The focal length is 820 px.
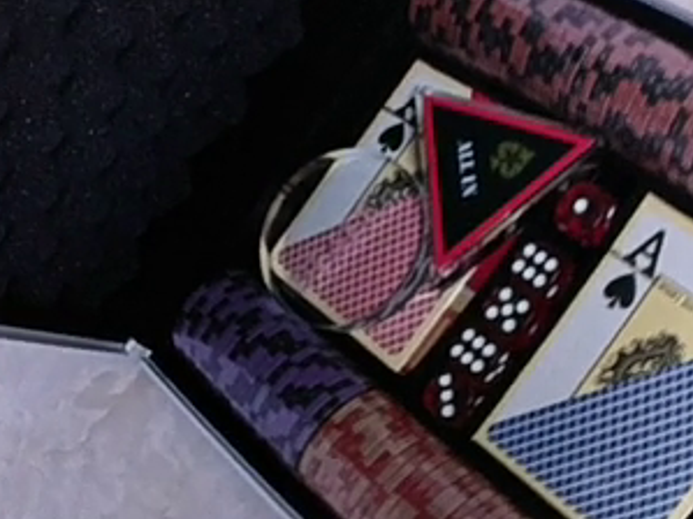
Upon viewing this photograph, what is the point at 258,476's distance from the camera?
25.9 cm

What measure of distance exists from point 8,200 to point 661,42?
197 mm

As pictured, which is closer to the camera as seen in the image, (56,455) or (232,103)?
(232,103)

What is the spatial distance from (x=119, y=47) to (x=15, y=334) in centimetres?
9.1

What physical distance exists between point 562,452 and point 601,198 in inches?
3.10

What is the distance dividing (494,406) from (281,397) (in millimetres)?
65

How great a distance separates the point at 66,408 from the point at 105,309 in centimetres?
9.3

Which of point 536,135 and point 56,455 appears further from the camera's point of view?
point 56,455

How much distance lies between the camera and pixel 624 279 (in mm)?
228

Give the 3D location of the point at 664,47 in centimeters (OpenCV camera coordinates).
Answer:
(9.4, -6.3, 22.5)

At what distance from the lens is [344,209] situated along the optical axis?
273 millimetres

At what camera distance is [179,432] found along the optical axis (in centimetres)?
31.9

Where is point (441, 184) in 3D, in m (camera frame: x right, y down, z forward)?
(0.030, -0.023, 0.253)

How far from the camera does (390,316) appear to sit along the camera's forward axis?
0.260 metres

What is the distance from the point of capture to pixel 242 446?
10.43 inches

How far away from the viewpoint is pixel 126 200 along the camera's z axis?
268 millimetres

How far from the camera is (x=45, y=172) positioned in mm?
228

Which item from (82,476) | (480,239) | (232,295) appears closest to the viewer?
(480,239)

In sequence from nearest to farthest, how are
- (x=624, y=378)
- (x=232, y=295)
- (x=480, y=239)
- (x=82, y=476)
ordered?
(x=624, y=378) < (x=480, y=239) < (x=232, y=295) < (x=82, y=476)

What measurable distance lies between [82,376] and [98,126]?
0.505 ft

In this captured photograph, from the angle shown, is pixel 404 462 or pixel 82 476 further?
pixel 82 476

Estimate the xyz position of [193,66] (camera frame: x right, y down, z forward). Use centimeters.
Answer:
(-4.9, -6.2, 25.4)

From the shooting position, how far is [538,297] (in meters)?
0.251
